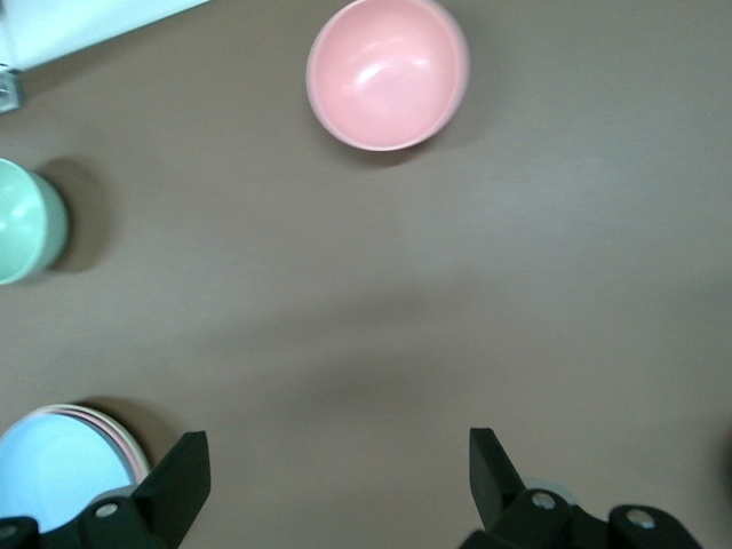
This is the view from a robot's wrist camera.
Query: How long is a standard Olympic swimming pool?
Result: A standard Olympic swimming pool is 50 metres long.
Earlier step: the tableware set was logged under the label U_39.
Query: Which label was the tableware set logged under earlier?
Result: U_39
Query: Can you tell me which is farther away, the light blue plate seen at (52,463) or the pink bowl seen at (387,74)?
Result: the light blue plate
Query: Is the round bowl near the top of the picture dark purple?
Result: No, it's pink.
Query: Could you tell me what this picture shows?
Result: It shows a plain grey-brown surface with a few pastel dishes on it, seen from above with black gripper fingers along the bottom edge.
